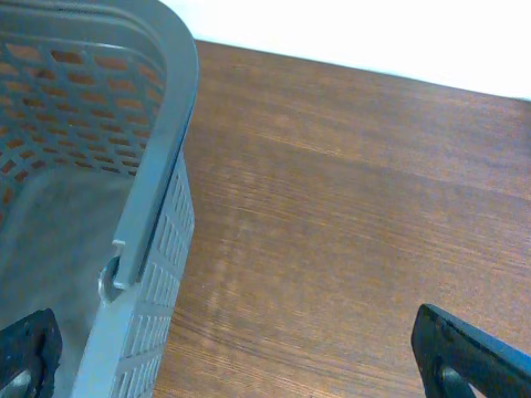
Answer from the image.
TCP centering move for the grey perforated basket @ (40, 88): left 0.177 m, up 0.021 m
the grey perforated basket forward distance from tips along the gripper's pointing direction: 0.257 m
